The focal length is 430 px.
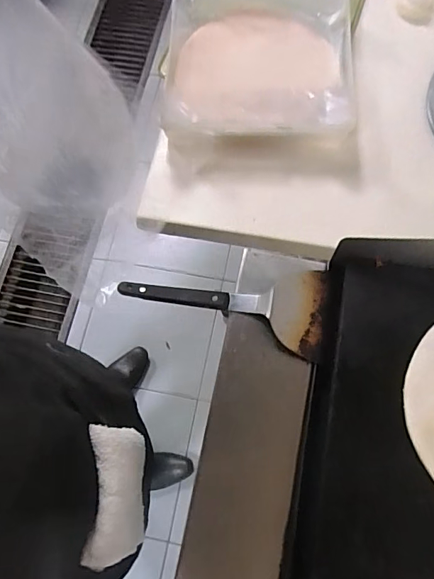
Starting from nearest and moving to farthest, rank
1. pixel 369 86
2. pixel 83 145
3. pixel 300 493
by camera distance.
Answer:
pixel 300 493 → pixel 83 145 → pixel 369 86

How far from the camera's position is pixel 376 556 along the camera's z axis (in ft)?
1.197

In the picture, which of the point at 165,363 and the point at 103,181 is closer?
the point at 103,181

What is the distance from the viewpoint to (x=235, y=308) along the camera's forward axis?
485 mm

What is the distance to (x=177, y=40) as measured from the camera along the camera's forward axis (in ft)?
2.665

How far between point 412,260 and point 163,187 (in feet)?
1.267

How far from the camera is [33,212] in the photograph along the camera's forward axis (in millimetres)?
440

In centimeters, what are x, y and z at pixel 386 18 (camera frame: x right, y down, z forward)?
(30.4, -48.1, 84.2)

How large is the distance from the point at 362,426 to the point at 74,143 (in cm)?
42.9

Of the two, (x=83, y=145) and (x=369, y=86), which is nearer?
(x=83, y=145)

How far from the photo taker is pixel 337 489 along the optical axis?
393mm

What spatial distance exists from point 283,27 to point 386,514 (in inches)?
31.23

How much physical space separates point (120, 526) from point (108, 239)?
1.463 feet

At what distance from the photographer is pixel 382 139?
2.447ft

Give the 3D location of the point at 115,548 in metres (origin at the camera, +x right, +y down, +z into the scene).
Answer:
(-0.100, 0.256, 0.392)

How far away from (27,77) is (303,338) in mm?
388

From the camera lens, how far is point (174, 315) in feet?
4.449

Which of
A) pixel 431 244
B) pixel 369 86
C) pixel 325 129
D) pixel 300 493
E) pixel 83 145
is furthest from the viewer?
pixel 369 86

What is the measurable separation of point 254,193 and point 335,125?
161 millimetres

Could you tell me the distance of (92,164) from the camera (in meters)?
0.499

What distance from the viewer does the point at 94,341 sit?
4.403ft

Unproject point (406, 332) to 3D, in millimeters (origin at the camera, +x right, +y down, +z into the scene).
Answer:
(197, 50, 454)

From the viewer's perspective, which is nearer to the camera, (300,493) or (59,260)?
(300,493)
